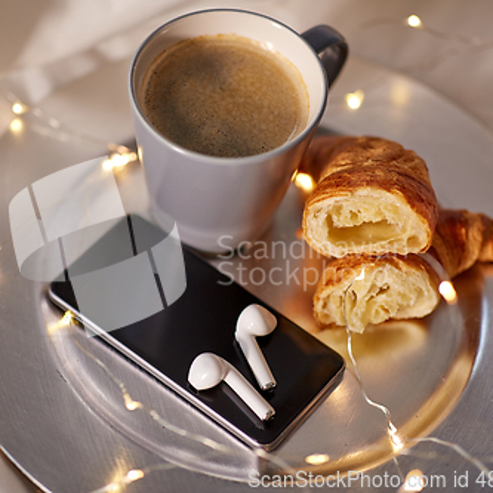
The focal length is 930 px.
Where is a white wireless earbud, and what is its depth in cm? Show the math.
Location: (233, 378)
Edges: (193, 360), (274, 412)
Apparent size = sqrt((274 - 193)^2 + (412 - 360)^2) = 96 px
True size ≈ 4.1 cm
Depth = focal length * true size / apparent size = 930 * 4.1 / 96 = 39.7 cm
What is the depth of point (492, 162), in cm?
47.4
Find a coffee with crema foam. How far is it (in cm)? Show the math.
Location: (224, 96)
Edges: (142, 86), (308, 107)
Apparent size = sqrt((308 - 142)^2 + (107 - 86)^2) = 167 px
True size ≈ 7.6 cm
Depth = focal length * true size / apparent size = 930 * 7.6 / 167 = 42.3 cm
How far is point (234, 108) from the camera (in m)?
0.417
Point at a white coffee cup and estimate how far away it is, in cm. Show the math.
Location: (230, 181)
Edges: (188, 243), (277, 21)
Apparent size = sqrt((277 - 188)^2 + (243 - 21)^2) = 239 px
True size ≈ 10.7 cm
Depth = focal length * true size / apparent size = 930 * 10.7 / 239 = 41.6 cm
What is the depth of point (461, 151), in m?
0.477
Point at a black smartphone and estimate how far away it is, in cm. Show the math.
Location: (203, 333)
Edges: (82, 256), (313, 407)
Apparent size = sqrt((313 - 82)^2 + (407 - 256)^2) = 276 px
True size ≈ 12.1 cm
Depth = focal length * true size / apparent size = 930 * 12.1 / 276 = 40.8 cm
